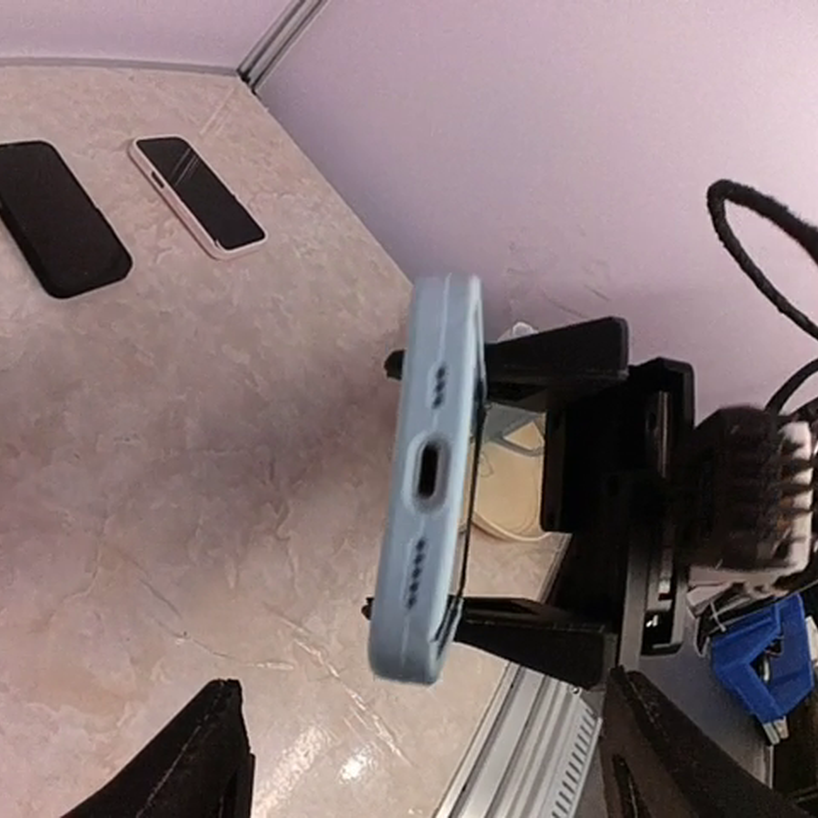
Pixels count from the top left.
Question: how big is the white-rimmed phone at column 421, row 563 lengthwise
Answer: 3 inches.

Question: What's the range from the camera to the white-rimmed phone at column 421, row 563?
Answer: 4 inches.

